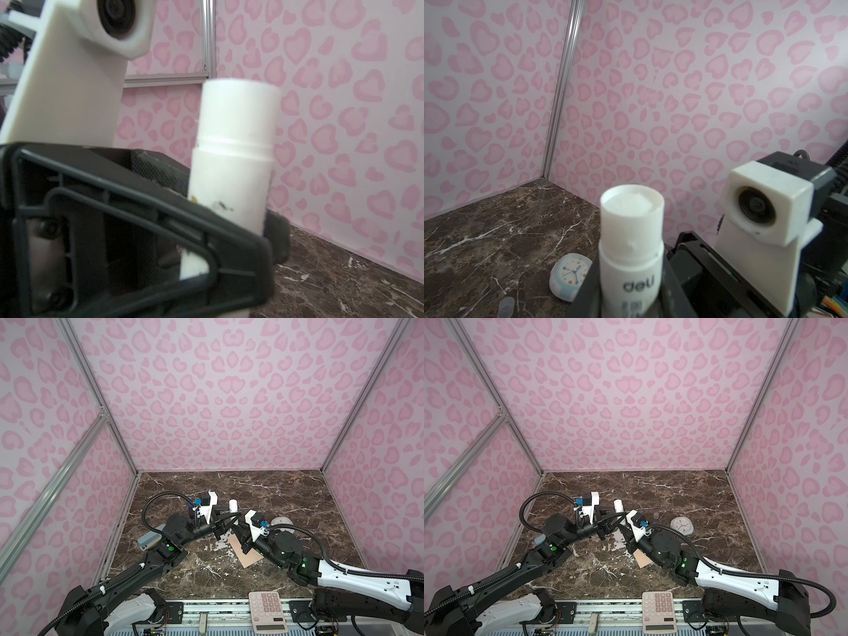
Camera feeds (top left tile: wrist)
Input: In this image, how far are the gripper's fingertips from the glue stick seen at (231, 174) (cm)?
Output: about 6 centimeters
